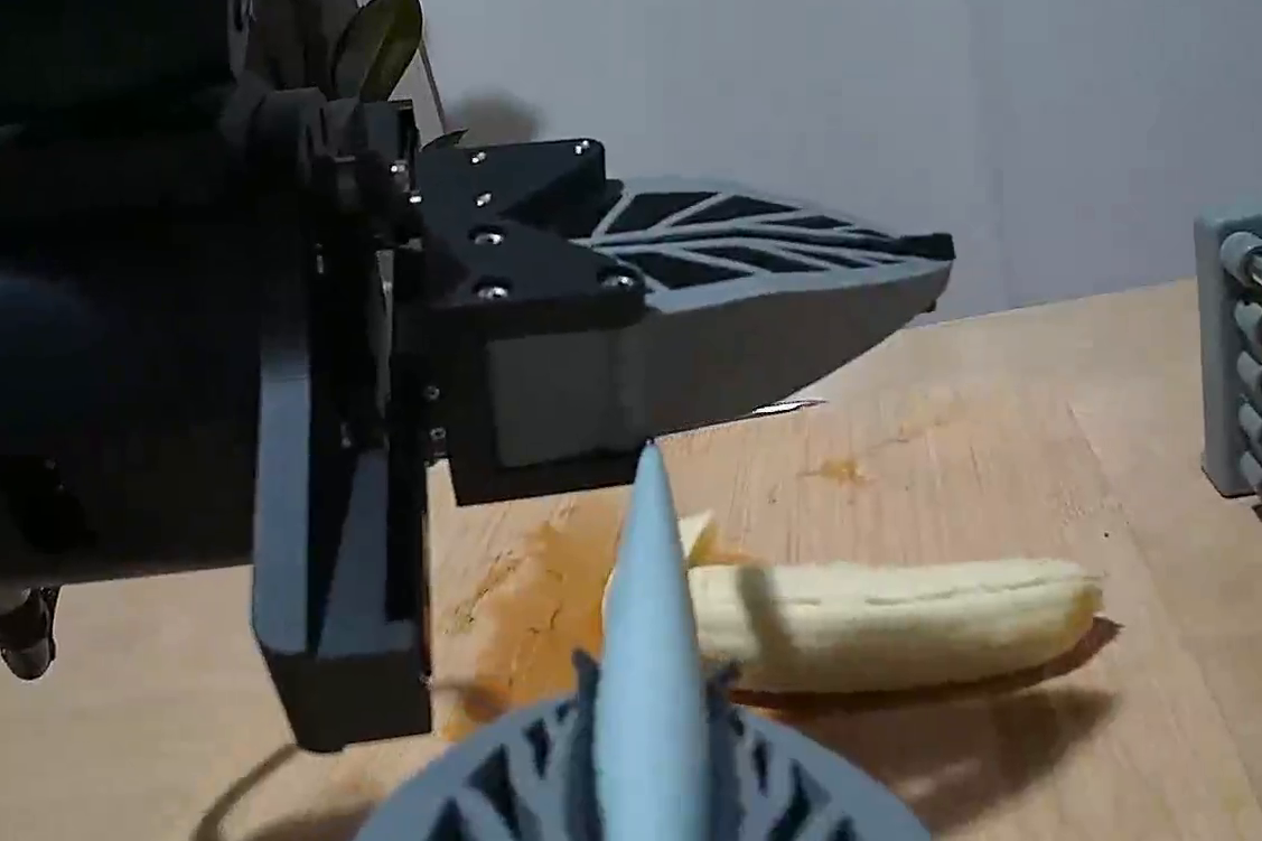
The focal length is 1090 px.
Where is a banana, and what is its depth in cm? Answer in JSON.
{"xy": [806, 628], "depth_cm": 25.3}
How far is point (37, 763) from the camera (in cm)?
35.0
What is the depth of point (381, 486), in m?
0.143
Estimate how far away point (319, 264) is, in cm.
15.2
